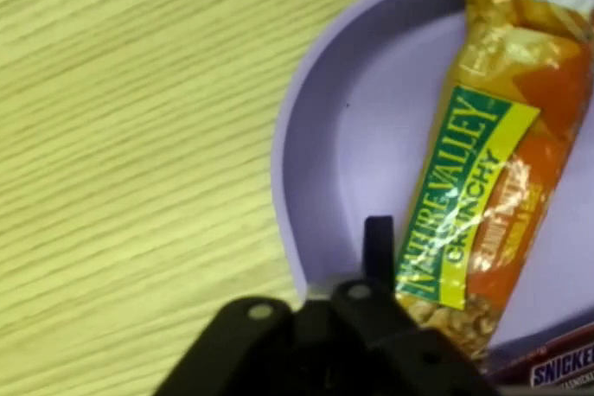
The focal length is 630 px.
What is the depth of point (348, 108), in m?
0.205
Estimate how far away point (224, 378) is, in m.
0.096
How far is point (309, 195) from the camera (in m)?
0.201
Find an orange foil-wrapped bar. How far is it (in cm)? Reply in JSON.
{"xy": [540, 30], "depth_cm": 17.8}
